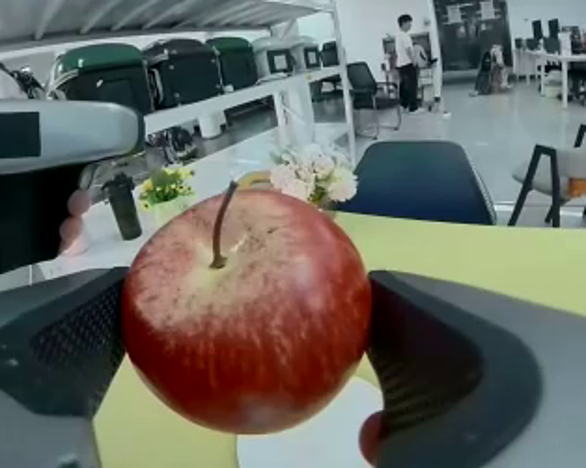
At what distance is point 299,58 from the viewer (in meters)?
1.52

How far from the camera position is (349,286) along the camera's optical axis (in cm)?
8.1

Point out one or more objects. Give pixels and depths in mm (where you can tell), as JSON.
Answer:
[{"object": "apple", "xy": [243, 301], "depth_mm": 71}, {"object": "white plate", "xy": [297, 467]}]

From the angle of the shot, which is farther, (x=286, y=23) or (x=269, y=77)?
(x=286, y=23)

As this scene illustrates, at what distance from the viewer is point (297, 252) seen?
7.8cm

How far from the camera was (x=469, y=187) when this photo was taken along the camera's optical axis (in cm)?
71.9

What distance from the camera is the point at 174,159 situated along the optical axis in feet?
9.23

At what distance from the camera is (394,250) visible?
1.678ft

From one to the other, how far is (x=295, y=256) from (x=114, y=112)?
4.03 inches

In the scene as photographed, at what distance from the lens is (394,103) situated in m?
3.53

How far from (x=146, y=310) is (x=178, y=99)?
0.93 metres

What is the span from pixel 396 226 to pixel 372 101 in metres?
3.21

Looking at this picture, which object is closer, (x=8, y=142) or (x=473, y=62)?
(x=8, y=142)

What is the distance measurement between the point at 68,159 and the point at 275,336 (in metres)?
0.11

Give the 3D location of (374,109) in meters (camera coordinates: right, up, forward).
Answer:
(1.042, 1.464, 3.211)

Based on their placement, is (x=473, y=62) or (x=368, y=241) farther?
(x=473, y=62)

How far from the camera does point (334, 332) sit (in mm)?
76

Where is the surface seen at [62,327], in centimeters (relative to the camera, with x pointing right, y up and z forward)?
(-5.3, -2.6, 5.7)
